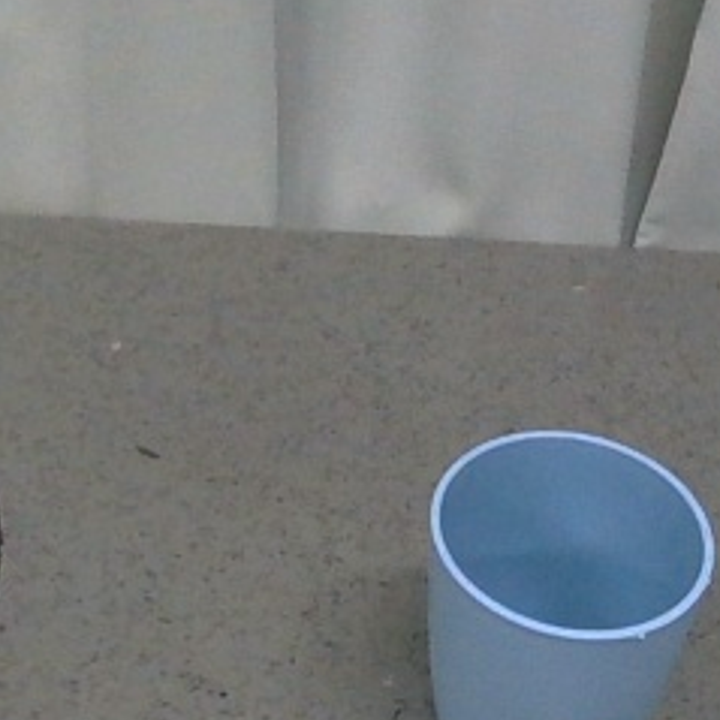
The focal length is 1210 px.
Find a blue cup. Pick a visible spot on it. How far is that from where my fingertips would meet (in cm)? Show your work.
Where the fingertips would meet: pixel (499, 502), depth: about 10.2 cm
Blue cup: pixel (570, 573), depth: about 39.1 cm
Ahead = object depth - fingertip depth = 39.1 - 10.2 = 28.9 cm
Right of the fingertips: about 5.3 cm
Down from the fingertips: about 7.6 cm
Straight-line distance = sqrt(ahead^2 + right^2 + down^2) = sqrt(28.9^2 + 5.3^2 + 7.6^2) = 30.3 cm
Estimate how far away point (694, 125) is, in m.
0.617
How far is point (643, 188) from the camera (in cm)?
65.5
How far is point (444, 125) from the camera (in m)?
0.635
